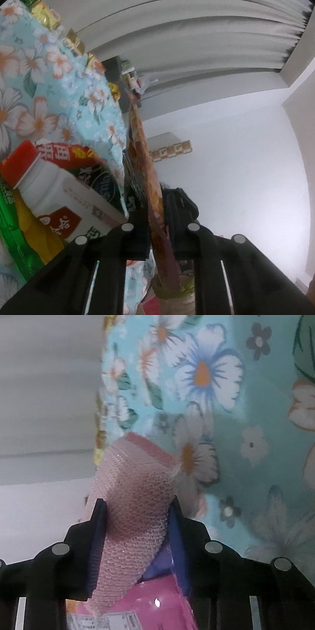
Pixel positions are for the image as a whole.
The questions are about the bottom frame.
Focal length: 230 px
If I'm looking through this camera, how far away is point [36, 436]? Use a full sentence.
In camera coordinates, point [36, 436] has a depth of 1123 mm.
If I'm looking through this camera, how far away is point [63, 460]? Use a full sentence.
In camera coordinates, point [63, 460] has a depth of 1241 mm.
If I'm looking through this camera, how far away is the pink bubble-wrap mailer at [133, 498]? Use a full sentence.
In camera coordinates, the pink bubble-wrap mailer at [133, 498] has a depth of 113 mm.
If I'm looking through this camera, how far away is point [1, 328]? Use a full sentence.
In camera coordinates, point [1, 328] has a depth of 673 mm.
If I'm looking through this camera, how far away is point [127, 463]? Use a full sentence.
In camera coordinates, point [127, 463] has a depth of 122 mm.
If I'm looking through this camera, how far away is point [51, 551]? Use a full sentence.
In camera coordinates, point [51, 551] has a depth of 72 mm.
